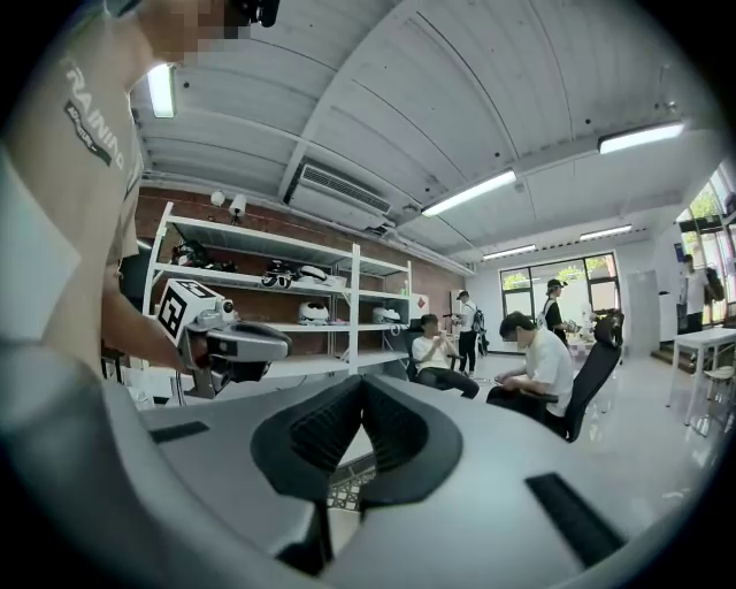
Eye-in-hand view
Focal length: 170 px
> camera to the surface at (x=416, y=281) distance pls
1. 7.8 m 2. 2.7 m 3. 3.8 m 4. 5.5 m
3
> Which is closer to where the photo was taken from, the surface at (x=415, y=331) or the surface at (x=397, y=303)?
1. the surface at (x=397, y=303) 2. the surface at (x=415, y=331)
2
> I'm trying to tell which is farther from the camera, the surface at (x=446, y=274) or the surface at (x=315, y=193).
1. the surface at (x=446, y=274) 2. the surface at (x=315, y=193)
1
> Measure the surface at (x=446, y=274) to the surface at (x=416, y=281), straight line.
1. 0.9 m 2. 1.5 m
2
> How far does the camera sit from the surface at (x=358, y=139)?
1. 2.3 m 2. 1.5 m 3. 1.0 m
2
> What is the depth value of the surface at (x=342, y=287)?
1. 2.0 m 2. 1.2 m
1
